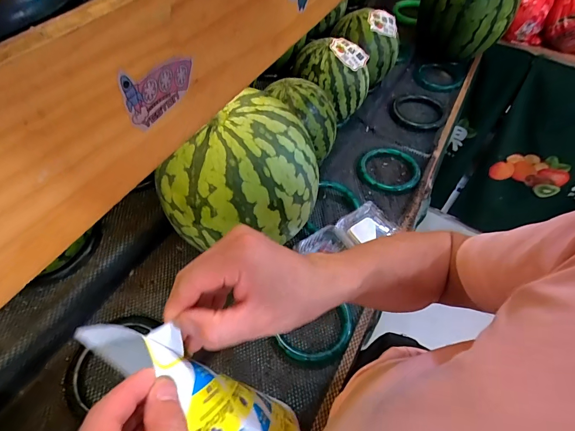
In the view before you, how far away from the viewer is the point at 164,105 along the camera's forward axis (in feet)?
0.715

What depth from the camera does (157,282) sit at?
1.912 feet

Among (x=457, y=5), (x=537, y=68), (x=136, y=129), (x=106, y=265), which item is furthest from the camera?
(x=537, y=68)

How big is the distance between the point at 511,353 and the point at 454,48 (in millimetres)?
984

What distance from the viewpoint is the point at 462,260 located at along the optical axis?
1.161ft

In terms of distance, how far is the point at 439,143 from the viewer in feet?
2.628

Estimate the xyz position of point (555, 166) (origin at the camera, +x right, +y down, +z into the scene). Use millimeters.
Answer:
(1079, -199, 1323)

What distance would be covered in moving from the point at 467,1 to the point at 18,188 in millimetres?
1021

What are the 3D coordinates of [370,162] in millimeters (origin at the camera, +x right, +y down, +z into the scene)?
(202, -129, 797)

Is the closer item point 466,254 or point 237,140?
point 466,254

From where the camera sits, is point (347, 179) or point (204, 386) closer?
point (204, 386)

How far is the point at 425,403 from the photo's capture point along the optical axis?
0.850ft

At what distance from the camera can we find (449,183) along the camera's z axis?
1659 mm

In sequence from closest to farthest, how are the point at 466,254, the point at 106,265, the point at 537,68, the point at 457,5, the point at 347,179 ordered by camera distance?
the point at 466,254, the point at 106,265, the point at 347,179, the point at 457,5, the point at 537,68

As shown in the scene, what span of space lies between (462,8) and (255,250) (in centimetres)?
94.7

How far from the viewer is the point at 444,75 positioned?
3.211ft

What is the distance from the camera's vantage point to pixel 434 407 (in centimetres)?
24.8

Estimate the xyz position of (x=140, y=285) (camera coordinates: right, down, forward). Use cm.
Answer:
(-25.8, 12.2, 57.5)

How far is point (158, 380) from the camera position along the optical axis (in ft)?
0.666

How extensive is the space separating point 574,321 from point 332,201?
0.545 metres

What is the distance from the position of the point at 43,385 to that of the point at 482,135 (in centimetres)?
165.9

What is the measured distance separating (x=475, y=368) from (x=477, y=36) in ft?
3.160

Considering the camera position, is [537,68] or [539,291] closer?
[539,291]
